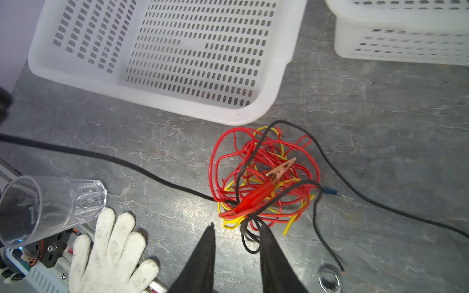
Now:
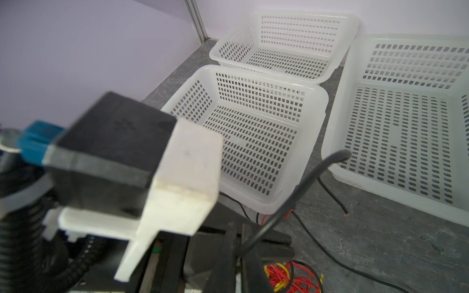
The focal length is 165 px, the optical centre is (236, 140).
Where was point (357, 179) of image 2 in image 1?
[396, 17]
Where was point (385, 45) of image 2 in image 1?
out of view
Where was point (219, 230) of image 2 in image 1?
moved
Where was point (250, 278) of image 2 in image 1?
on the gripper
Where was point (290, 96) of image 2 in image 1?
out of view
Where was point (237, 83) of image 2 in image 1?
out of view
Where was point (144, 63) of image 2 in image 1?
out of view
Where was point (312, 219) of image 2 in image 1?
[311, 120]
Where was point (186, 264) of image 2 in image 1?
moved
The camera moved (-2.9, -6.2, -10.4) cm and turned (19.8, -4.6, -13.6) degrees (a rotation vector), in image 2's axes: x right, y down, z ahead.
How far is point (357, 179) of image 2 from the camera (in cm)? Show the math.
Match in image 1: (396, 17)
Lens distortion: small, but non-square pixels can throw off triangulation
Depth ≈ 23.4 cm
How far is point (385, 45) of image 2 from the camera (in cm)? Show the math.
Match in image 1: out of view, so can't triangulate
Depth ≈ 36.9 cm
